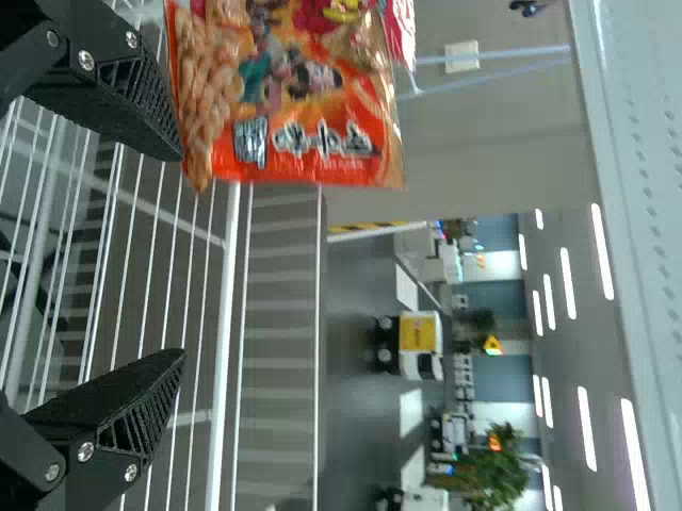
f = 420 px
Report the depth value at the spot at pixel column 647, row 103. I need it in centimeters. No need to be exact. 34cm
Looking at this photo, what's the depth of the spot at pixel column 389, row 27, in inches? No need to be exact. 16in
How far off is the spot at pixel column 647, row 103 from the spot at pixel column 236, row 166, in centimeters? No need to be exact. 35cm
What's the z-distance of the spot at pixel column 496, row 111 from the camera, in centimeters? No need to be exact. 145cm
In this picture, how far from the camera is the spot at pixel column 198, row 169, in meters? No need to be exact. 0.36m
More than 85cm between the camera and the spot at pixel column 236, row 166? nope
